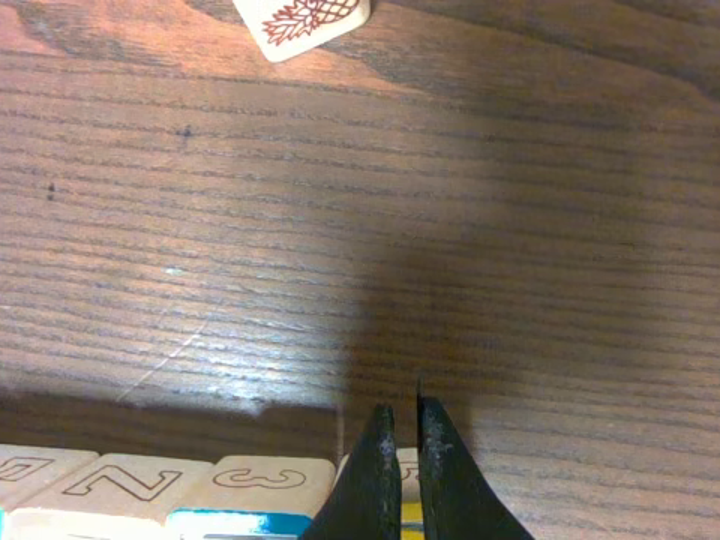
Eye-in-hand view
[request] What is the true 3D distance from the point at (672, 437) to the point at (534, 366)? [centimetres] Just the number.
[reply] 3.9
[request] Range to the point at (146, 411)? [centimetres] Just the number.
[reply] 12.8
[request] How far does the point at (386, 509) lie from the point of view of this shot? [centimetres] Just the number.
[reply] 6.1
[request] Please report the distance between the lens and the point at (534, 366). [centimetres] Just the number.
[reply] 12.0
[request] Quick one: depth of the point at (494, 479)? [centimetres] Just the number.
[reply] 12.0
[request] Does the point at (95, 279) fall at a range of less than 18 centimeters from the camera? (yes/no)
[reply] yes
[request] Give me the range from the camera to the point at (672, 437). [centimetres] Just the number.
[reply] 11.7
